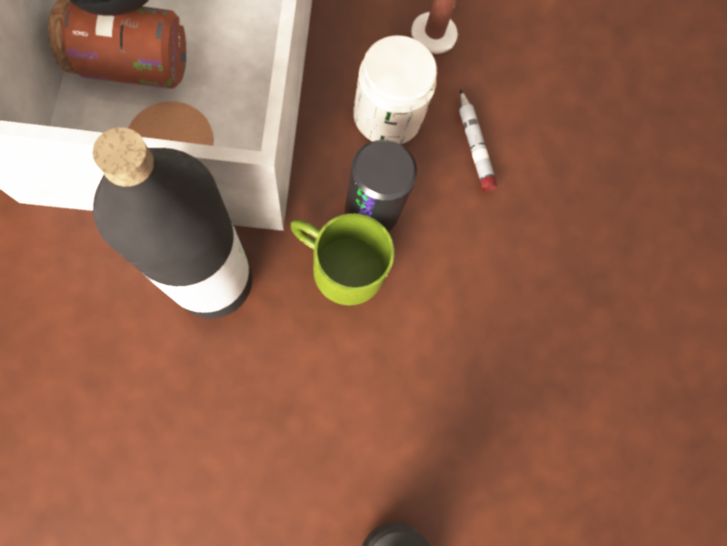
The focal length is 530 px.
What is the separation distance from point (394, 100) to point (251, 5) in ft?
0.905

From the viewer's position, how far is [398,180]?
1.729 ft

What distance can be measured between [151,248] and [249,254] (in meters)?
0.256

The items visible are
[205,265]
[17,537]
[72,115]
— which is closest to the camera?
[205,265]

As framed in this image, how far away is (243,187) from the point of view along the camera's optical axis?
0.515m

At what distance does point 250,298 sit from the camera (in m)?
0.606

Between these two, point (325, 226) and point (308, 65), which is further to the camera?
point (308, 65)

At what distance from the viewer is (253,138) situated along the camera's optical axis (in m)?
0.653

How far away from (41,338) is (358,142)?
424 mm

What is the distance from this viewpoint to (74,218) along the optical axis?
609mm

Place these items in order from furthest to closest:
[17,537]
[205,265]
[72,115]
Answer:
1. [72,115]
2. [17,537]
3. [205,265]

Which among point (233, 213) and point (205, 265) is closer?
point (205, 265)

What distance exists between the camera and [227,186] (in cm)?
51.6

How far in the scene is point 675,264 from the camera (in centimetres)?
66.9

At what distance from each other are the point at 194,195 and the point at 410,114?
0.317m

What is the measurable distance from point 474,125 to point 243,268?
34.5 centimetres

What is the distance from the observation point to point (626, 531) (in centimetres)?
58.1

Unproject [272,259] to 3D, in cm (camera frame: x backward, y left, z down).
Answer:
(-62.0, 10.6, -1.5)

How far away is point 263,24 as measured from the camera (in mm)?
696

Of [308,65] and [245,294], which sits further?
[308,65]

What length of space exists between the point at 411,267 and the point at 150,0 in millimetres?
483

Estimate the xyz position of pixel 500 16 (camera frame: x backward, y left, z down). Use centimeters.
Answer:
(-73.9, -19.0, -35.5)

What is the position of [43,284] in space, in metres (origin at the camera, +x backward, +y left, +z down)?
(-0.587, 0.353, 0.013)
